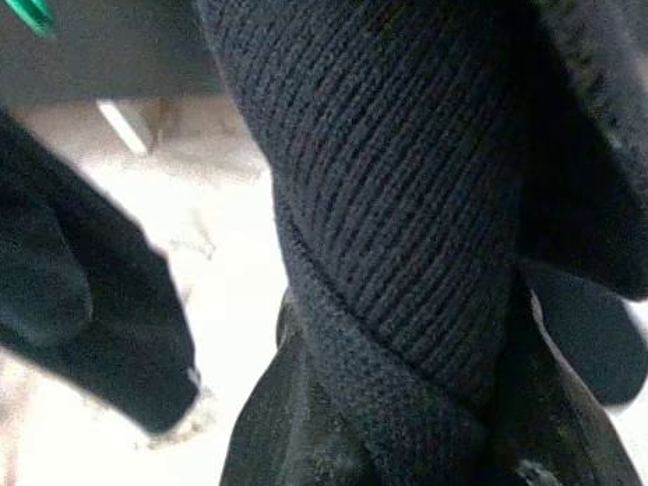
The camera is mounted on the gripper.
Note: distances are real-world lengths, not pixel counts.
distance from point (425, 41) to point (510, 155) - 1.4 centimetres
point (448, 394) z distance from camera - 5.5 centimetres
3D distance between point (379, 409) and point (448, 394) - 0.7 centimetres
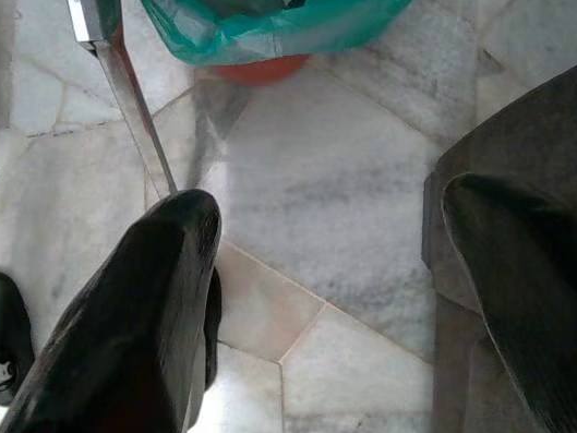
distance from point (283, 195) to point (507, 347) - 56.4 centimetres
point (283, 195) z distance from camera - 64.2 centimetres
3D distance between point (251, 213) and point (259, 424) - 30.9 centimetres
